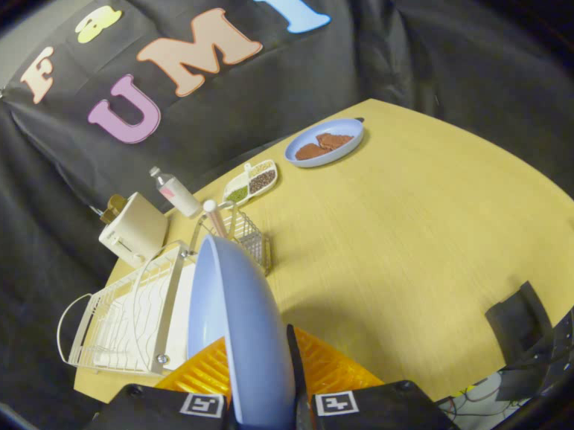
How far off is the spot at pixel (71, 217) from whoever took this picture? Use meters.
0.793 m.
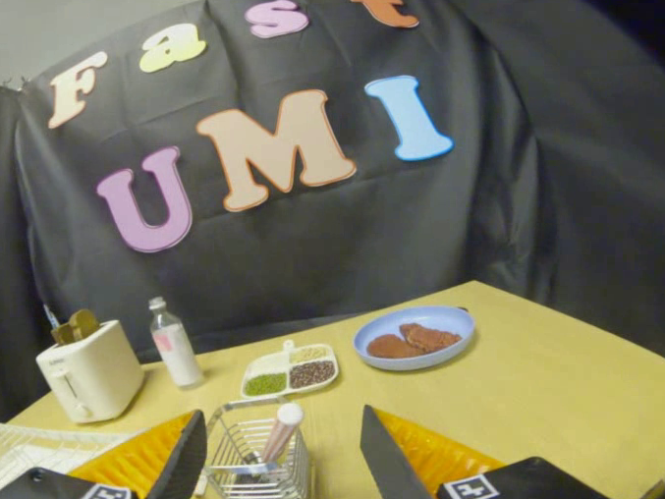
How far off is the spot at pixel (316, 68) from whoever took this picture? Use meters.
0.839 m.
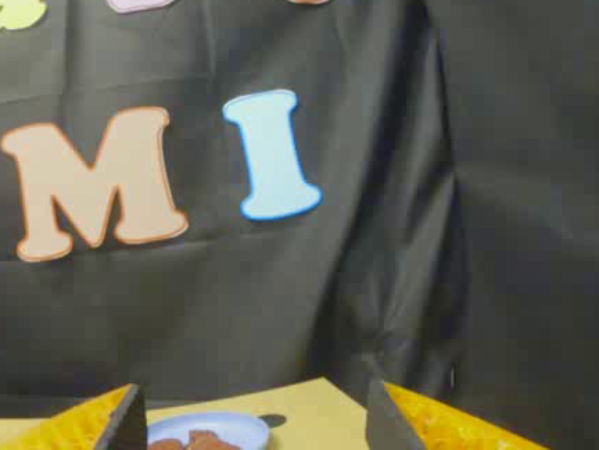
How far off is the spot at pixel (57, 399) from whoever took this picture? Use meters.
0.861 m.
